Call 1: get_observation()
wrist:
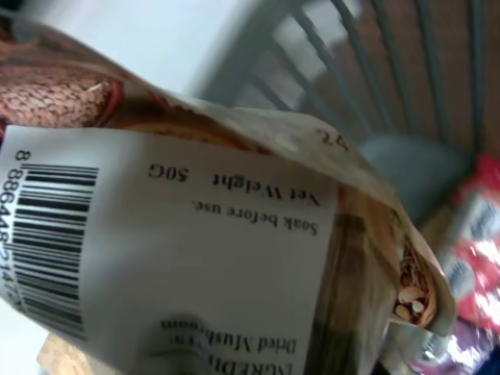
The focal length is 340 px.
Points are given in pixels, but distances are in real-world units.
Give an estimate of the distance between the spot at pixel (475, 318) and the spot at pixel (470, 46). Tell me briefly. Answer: Just about 199 millimetres.
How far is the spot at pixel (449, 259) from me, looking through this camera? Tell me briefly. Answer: Estimated at 277 millimetres.
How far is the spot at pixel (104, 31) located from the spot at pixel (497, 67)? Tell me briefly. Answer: Approximately 478 millimetres.
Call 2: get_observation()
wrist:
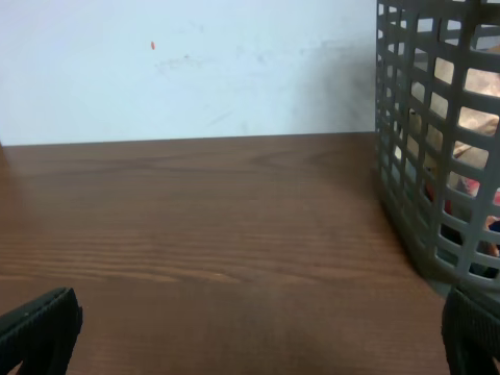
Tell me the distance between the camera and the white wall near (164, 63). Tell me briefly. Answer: Approximately 579 millimetres.
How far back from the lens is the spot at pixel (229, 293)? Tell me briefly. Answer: 316 millimetres.
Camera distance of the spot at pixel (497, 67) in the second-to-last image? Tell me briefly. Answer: I'd estimate 246 millimetres.
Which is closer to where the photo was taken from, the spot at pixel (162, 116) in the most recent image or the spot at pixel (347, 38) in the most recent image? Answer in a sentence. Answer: The spot at pixel (347, 38) in the most recent image is nearer.
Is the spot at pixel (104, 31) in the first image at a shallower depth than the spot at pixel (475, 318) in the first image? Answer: no
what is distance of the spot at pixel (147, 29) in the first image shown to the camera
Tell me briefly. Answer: Around 469 millimetres.
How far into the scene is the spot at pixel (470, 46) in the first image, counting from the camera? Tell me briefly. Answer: Approximately 244 millimetres.
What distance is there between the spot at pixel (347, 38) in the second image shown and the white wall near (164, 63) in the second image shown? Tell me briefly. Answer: ~306 millimetres
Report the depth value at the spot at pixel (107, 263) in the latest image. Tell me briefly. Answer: Estimated at 361 millimetres.
